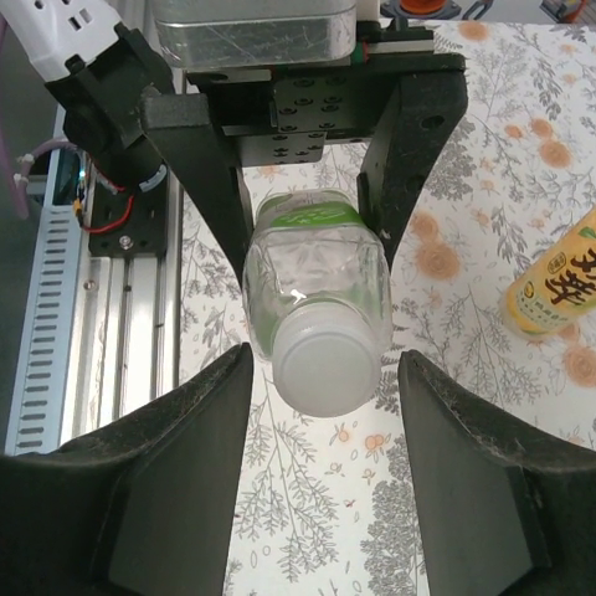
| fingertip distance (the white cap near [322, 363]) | 10 millimetres |
